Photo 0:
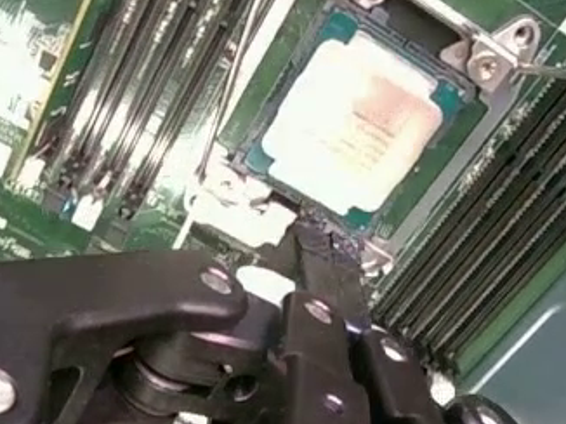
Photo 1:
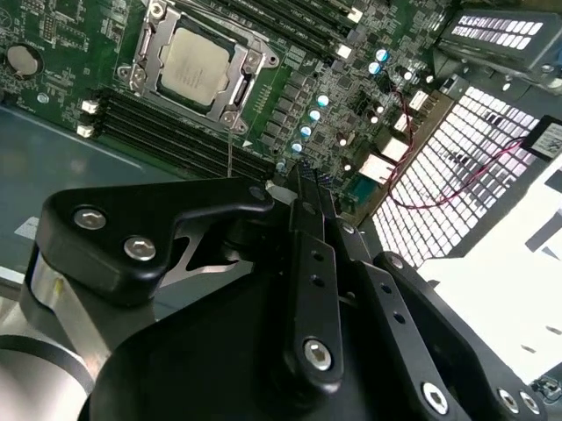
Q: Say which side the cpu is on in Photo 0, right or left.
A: Right.
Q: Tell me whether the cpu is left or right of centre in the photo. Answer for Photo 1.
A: Left.
